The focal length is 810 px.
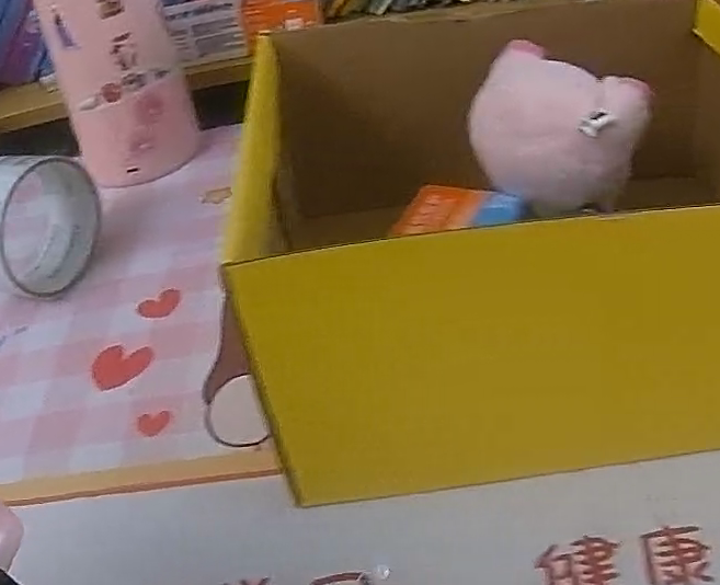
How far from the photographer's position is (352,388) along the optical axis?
0.273 meters

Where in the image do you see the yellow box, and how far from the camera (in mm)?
(562, 345), 265 mm

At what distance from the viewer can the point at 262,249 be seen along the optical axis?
28.6 cm

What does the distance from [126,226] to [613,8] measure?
1.043 ft

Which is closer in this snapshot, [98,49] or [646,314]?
[646,314]

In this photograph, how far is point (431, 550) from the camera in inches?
11.34

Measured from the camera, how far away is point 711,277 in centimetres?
25.0

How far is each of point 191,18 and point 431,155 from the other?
0.258 metres

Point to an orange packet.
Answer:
[449,210]

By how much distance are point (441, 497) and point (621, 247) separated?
12.4cm

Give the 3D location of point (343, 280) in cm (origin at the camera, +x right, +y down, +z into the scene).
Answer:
(-0.5, -0.4, 24.6)

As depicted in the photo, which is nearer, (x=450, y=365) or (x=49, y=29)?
(x=450, y=365)

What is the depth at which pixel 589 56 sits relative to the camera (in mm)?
420

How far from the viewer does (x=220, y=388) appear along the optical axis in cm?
37.6

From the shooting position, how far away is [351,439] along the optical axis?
0.949 ft

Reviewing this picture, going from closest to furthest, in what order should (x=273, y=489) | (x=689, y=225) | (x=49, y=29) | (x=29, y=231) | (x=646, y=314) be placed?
(x=689, y=225), (x=646, y=314), (x=273, y=489), (x=29, y=231), (x=49, y=29)

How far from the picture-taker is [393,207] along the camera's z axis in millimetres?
471

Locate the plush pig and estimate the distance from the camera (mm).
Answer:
[557,132], 352 mm

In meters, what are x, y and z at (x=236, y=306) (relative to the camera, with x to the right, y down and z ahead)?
(-0.038, 0.004, 0.251)

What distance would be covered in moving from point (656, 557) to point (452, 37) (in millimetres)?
274
